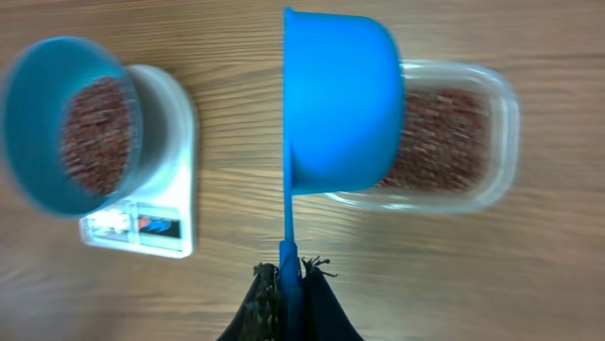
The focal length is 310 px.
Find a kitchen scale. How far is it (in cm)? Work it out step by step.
Pixel: (146, 225)
Edge pixels: (134, 251), (161, 70)
Apparent size = sqrt((161 - 134)^2 + (251 - 70)^2) = 183 px
Actual size ≈ 22.0 cm
Depth = focal length * actual size / apparent size = 310 * 22.0 / 183 = 37.3 cm
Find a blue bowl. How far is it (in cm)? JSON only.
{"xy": [63, 62], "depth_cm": 31.4}
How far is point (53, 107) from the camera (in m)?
0.336
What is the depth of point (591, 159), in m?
0.273
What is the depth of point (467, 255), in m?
0.302
